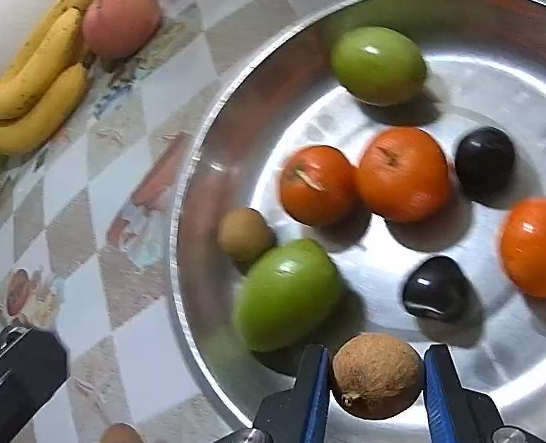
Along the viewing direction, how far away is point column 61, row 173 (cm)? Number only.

35.7

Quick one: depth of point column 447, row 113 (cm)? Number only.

19.2

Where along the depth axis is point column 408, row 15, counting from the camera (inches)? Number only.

7.9

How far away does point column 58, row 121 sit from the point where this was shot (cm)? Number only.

38.7

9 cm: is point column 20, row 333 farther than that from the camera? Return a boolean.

true

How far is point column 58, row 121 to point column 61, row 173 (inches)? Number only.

2.6

